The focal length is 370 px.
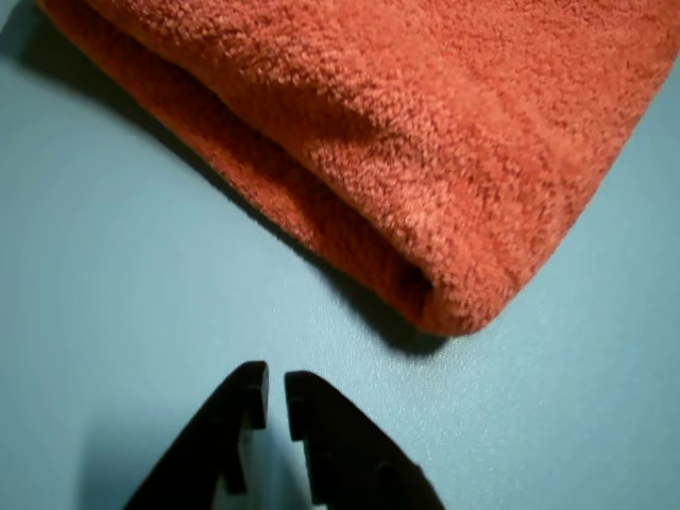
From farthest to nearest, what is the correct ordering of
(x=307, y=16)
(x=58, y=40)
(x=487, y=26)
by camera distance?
1. (x=58, y=40)
2. (x=487, y=26)
3. (x=307, y=16)

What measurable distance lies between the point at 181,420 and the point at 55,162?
11.2cm

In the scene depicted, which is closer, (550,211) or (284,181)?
(550,211)

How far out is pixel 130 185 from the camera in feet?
0.46

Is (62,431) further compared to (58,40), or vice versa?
(58,40)

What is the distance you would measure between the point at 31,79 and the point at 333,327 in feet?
0.56

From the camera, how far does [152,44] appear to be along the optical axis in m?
0.11

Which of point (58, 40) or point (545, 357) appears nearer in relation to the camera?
point (545, 357)

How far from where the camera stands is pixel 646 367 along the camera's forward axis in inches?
4.48

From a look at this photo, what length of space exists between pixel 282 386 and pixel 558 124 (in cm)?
10.7

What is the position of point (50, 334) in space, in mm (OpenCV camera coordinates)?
(-86, 18, 123)

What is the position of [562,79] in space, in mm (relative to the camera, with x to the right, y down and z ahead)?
(69, -55, 101)

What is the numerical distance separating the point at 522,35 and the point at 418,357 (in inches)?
4.00

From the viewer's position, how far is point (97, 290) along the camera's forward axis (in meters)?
0.13

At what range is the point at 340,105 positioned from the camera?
0.09m

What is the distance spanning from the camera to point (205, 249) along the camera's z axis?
0.13 m

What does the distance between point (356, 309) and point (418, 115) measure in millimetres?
63

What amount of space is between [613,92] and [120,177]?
162mm

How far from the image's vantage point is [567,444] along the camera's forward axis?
0.11m

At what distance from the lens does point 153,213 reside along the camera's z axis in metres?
0.14

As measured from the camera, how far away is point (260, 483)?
0.361 ft

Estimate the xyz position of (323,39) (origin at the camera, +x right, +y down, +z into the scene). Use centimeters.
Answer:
(0.3, -5.4, 8.4)

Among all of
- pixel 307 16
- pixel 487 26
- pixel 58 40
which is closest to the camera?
pixel 307 16
